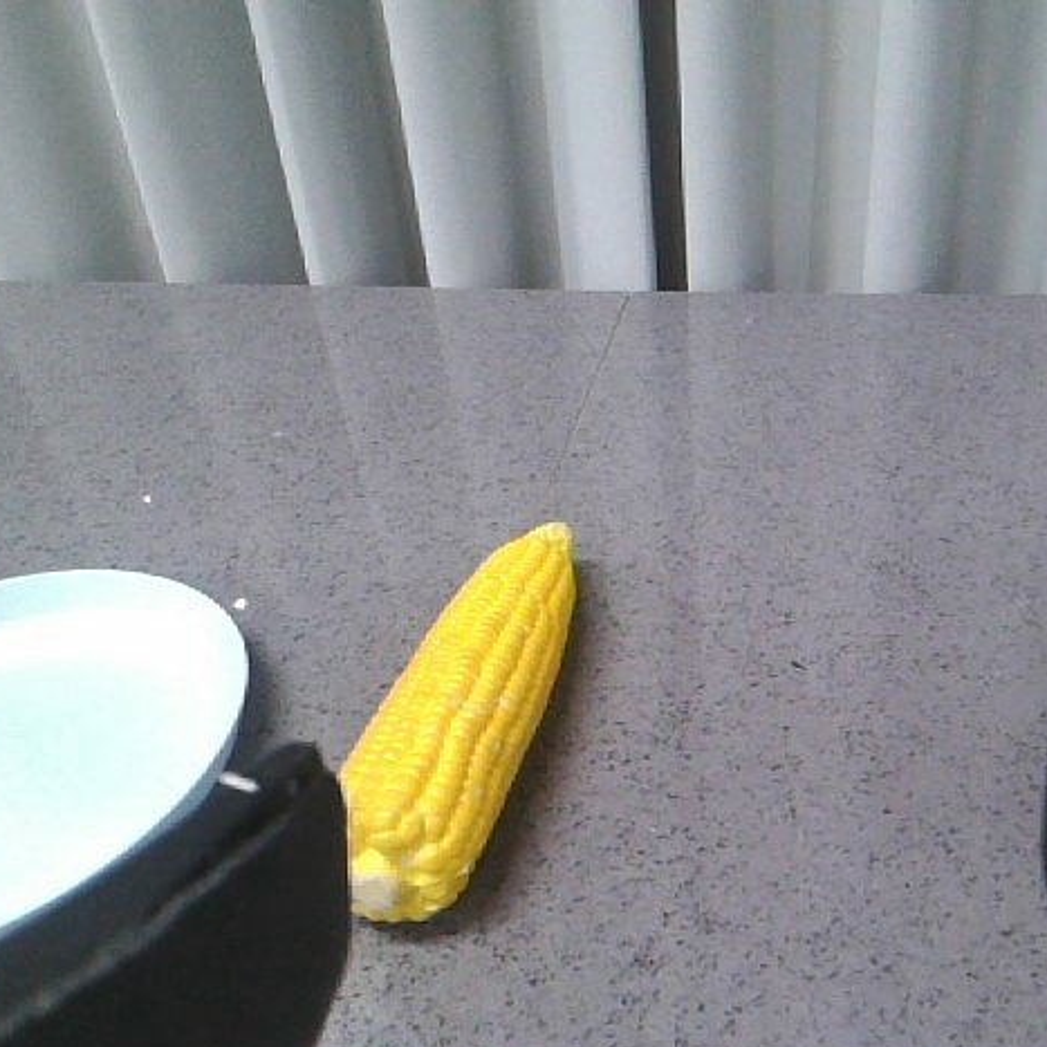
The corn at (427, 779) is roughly 46 millimeters across.
